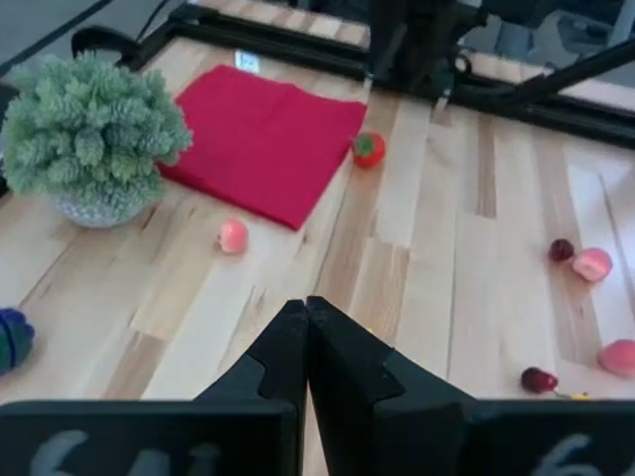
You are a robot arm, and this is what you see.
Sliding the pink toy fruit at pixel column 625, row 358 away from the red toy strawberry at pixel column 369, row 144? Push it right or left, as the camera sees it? right
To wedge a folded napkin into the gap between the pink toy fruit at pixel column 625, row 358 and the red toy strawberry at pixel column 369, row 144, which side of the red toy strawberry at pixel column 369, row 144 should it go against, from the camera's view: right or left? right
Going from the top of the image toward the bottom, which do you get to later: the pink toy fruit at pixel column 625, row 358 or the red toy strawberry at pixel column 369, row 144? the pink toy fruit
